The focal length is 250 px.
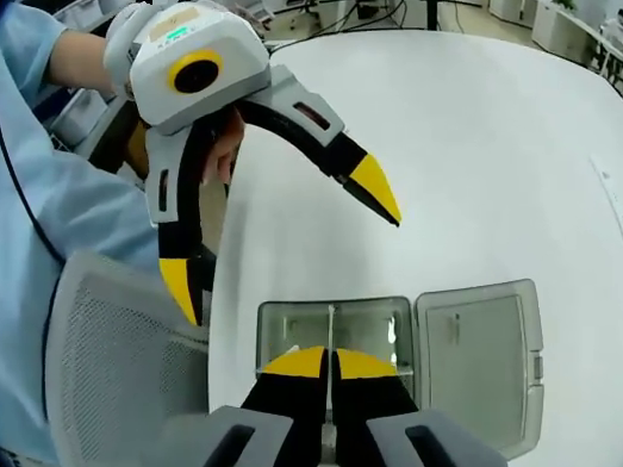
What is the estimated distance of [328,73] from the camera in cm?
39.1

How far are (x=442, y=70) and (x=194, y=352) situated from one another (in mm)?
571

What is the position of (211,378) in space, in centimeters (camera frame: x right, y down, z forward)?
(-10.5, 14.7, 21.4)

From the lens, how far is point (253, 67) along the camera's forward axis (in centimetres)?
10.8

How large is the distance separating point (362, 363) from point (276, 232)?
7.64 inches

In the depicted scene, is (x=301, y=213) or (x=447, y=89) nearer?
(x=301, y=213)

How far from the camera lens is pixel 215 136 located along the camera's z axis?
0.162 m

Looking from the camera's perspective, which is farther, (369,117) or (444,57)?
(444,57)

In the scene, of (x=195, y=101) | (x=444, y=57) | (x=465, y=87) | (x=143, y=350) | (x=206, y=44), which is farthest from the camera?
(x=444, y=57)

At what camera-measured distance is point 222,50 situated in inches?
3.35

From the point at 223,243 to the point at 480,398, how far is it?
0.298 metres

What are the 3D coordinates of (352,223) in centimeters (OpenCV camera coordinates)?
(4.0, -1.0, 25.1)

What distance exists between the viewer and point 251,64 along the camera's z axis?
106 mm

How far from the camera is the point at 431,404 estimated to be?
13.8cm

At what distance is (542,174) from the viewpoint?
0.215 meters

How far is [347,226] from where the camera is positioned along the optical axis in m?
0.250

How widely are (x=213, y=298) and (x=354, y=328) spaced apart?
0.494 ft

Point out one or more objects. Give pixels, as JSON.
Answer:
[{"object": "clear divider", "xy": [331, 323]}]
